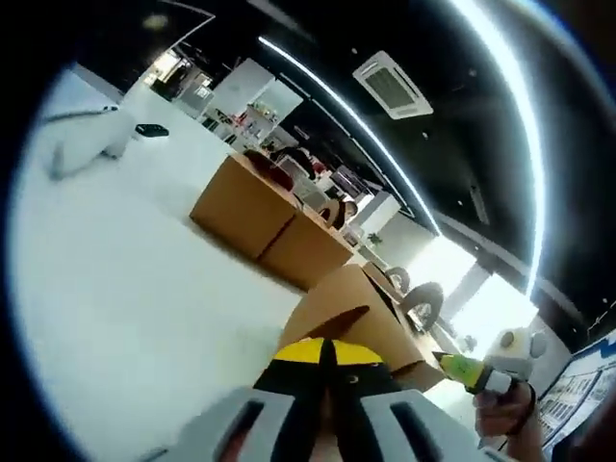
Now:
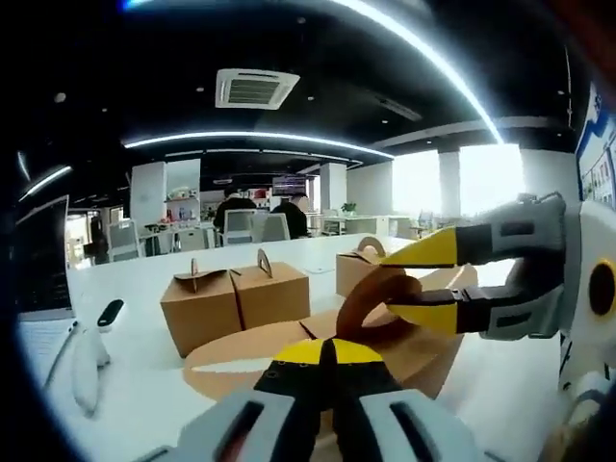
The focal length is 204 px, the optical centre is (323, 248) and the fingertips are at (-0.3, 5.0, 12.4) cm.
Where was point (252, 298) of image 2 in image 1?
[301, 228]
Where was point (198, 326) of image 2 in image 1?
[235, 209]
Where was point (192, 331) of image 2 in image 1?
[224, 208]
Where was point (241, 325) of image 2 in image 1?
[264, 248]
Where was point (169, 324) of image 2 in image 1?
[212, 184]
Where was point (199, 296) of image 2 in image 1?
[267, 184]
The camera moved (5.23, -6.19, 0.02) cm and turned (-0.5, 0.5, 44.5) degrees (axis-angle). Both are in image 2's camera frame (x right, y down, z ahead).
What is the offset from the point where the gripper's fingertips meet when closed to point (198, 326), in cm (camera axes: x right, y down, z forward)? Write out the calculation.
Same point in image 1: (235, 209)
Lens distortion: too large to triangulate
Estimated depth ≈ 19.9 cm
Right of the camera ≈ -15.0 cm
Down from the camera ≈ 9.4 cm
Offset = (right, down, depth) − fingertips = (-15.0, 9.4, 19.9) − (-0.3, 5.0, 12.4) = (-14.7, 4.4, 7.5) cm
Between the fingers? no
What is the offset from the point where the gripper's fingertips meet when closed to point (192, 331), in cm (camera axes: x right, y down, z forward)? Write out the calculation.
Same point in image 1: (224, 208)
Lens distortion: too large to triangulate
Estimated depth ≈ 19.5 cm
Right of the camera ≈ -16.0 cm
Down from the camera ≈ 10.1 cm
Offset = (right, down, depth) − fingertips = (-16.0, 10.1, 19.5) − (-0.3, 5.0, 12.4) = (-15.7, 5.1, 7.1) cm
Between the fingers? no
